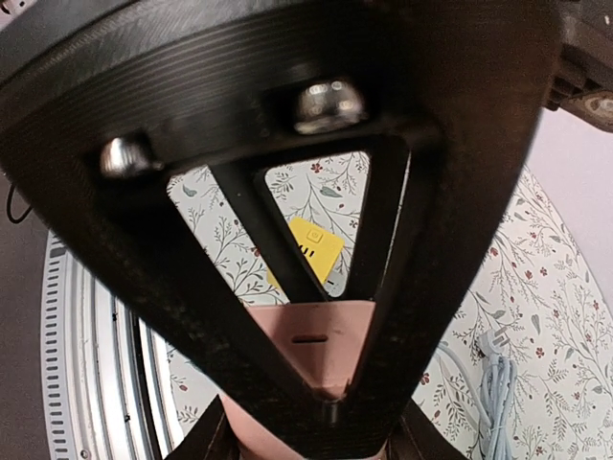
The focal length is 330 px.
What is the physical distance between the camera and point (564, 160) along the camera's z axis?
482 mm

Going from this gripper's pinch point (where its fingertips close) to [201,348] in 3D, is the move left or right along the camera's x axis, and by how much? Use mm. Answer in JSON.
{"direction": "left", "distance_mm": 17}

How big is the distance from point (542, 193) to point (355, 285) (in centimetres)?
64.4

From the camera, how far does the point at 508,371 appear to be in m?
0.34

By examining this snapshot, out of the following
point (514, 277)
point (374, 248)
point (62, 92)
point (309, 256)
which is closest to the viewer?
point (62, 92)

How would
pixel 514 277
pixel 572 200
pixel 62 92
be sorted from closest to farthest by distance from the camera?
pixel 62 92
pixel 514 277
pixel 572 200

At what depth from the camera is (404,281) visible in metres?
0.04

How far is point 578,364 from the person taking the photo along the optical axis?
1.170 ft

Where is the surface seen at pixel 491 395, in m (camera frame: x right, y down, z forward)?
(0.228, 0.207, 0.325)

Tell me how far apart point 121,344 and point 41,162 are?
1.208ft

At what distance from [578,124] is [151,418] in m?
0.78

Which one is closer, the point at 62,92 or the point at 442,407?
the point at 62,92

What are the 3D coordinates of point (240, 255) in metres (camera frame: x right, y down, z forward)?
(-0.083, 0.034, 0.400)

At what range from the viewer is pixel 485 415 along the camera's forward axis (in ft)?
1.04

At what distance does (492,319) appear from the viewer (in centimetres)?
38.8

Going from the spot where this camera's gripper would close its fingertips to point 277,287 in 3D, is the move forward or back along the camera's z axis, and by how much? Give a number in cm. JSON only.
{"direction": "forward", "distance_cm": 29.0}

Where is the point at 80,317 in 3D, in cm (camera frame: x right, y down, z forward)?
(-27.7, 11.0, 32.3)

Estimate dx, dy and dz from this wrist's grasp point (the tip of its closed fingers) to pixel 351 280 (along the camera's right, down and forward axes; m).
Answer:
(0.012, -0.036, 0.007)

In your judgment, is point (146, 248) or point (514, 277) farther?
point (514, 277)

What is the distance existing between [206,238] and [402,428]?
1.229 feet

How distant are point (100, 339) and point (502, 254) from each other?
0.57 metres

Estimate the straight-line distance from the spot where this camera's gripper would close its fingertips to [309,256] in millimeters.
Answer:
222

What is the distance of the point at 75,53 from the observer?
27 mm

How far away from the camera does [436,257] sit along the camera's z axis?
0.125ft

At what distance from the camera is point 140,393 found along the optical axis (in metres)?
0.29

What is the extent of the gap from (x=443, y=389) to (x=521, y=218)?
34.3 cm

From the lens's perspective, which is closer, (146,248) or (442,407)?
(146,248)
